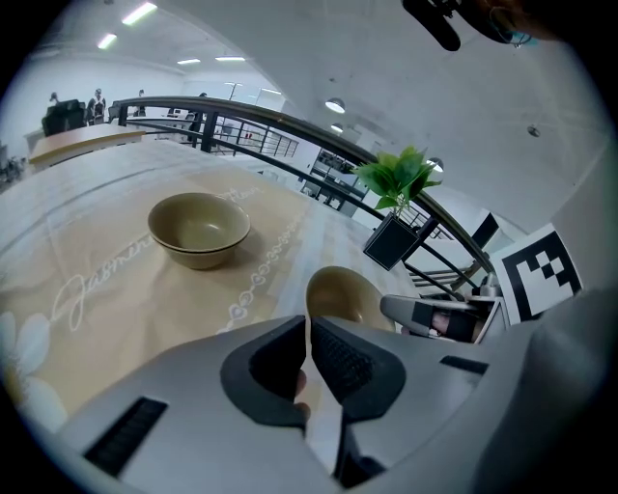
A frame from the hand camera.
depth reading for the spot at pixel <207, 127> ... 60.5 cm
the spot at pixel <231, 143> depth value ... 65.9 cm
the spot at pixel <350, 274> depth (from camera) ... 19.0 cm
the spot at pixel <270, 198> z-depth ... 38.3 cm
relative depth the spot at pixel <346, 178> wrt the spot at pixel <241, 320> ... 607.3 cm
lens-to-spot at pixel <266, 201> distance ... 36.2 cm
